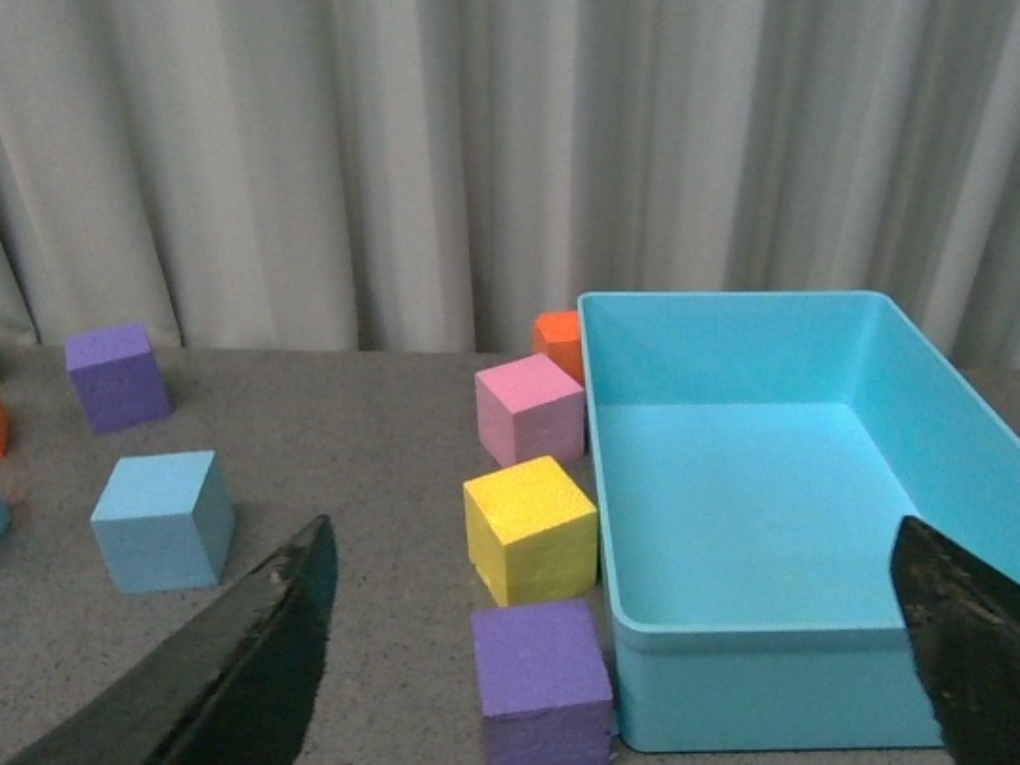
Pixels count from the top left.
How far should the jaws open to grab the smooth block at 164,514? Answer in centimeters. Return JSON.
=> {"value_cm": 8}
